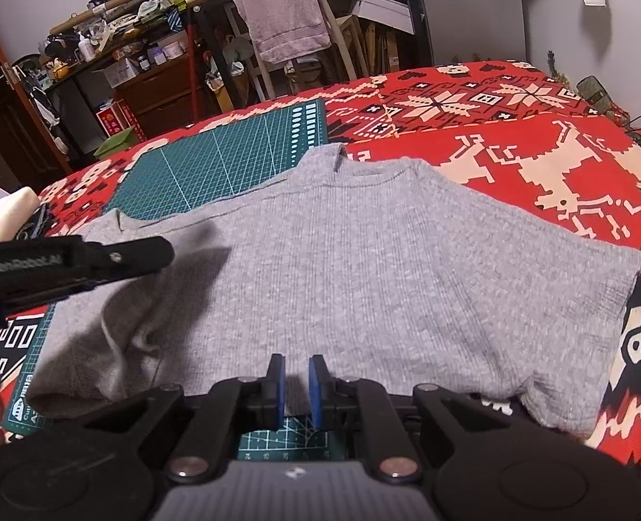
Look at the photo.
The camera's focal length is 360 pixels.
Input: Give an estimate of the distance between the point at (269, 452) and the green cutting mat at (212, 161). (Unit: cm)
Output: 33.2
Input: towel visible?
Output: yes
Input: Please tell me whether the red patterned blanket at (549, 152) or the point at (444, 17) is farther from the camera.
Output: point at (444, 17)
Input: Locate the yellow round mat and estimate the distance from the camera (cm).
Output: not in view
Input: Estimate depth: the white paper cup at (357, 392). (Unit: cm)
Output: white paper cup not visible
